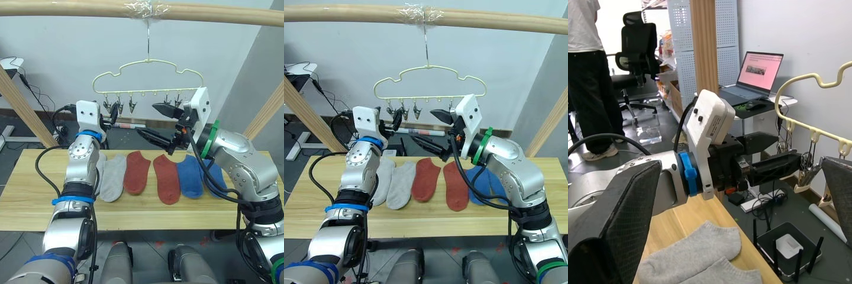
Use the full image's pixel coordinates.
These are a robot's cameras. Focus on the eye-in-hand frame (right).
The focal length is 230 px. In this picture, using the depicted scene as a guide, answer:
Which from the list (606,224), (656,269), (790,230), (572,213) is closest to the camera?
(606,224)

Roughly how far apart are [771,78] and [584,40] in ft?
4.02

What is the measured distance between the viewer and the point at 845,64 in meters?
0.19

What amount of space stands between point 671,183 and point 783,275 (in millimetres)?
943

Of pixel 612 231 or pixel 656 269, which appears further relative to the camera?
pixel 656 269

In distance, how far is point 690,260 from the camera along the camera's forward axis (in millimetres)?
392

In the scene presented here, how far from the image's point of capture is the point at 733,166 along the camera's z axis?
247mm

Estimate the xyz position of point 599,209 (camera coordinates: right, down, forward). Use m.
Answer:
(-0.032, 0.019, 0.068)

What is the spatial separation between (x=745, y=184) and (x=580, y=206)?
0.16 m

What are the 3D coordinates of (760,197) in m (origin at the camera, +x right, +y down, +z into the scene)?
(0.301, 0.329, 1.360)

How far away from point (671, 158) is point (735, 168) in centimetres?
6.8

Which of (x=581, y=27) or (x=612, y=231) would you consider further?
(x=581, y=27)

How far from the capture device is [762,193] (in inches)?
55.24

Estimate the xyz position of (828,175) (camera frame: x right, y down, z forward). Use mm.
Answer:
(51, 15, 97)

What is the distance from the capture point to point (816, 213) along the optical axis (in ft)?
4.13

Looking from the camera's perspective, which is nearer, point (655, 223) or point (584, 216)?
point (584, 216)

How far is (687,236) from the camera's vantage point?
0.44m

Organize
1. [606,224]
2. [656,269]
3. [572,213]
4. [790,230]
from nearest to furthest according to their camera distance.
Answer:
[606,224] → [572,213] → [656,269] → [790,230]

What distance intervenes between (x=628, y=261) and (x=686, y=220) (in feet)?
1.42

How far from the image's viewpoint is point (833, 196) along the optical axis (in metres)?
0.09

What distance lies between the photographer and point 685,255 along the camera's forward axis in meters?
0.40

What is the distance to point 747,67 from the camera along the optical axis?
4.981 ft

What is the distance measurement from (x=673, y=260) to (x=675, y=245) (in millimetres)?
31
